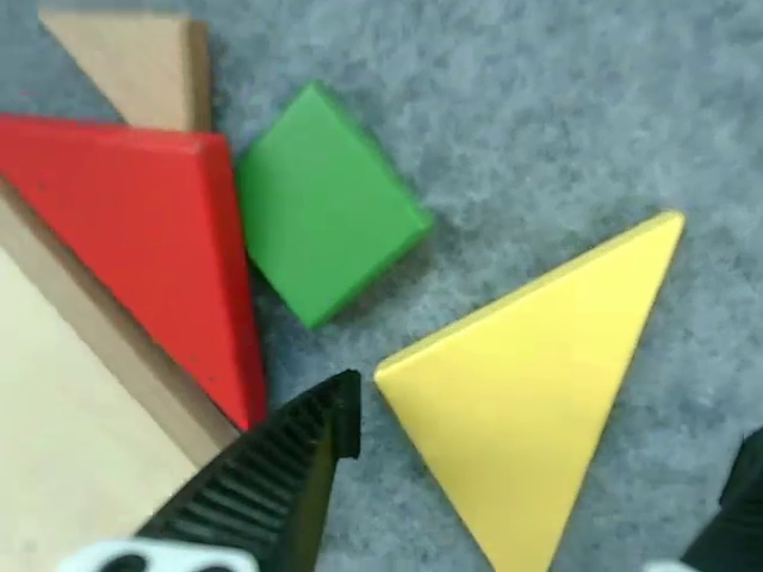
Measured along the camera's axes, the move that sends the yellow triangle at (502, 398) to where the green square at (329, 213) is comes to 3.5 centimeters left, 3.7 centimeters up and 0.4 centimeters back.
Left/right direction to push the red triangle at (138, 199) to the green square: right.
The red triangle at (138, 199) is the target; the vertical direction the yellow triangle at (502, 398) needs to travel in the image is up.
